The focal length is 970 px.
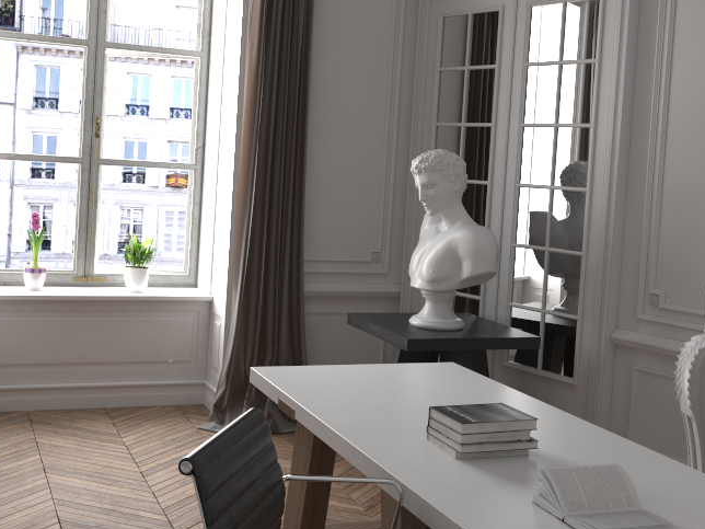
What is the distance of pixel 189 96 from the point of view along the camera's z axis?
8994 millimetres

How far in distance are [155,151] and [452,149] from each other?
4052mm

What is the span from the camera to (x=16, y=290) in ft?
18.9

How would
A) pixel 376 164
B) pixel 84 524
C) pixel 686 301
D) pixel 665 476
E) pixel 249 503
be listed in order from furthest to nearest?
pixel 376 164 → pixel 686 301 → pixel 84 524 → pixel 665 476 → pixel 249 503

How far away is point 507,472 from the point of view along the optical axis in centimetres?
269

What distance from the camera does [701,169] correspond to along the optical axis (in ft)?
14.9

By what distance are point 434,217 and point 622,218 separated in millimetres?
970

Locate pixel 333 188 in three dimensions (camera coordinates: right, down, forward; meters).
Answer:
(-0.12, -0.47, 5.96)

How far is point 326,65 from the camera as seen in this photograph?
5.85 m

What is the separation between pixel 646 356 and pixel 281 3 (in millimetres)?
2816

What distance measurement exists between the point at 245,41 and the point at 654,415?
305cm

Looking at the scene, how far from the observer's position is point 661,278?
4744 mm

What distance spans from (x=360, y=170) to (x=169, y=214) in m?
3.54

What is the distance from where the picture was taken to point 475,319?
5402 mm

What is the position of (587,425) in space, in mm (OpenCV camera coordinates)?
(775, 529, 3250)

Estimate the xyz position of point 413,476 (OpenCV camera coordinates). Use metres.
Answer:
(0.16, 0.56, 2.60)

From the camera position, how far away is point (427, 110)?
593 centimetres

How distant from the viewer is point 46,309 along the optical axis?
573 centimetres

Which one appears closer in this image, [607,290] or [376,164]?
[607,290]

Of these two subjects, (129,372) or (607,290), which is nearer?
(607,290)

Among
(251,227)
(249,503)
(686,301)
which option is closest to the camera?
(249,503)

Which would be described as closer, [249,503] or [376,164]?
[249,503]

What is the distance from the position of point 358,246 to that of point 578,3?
2006 millimetres
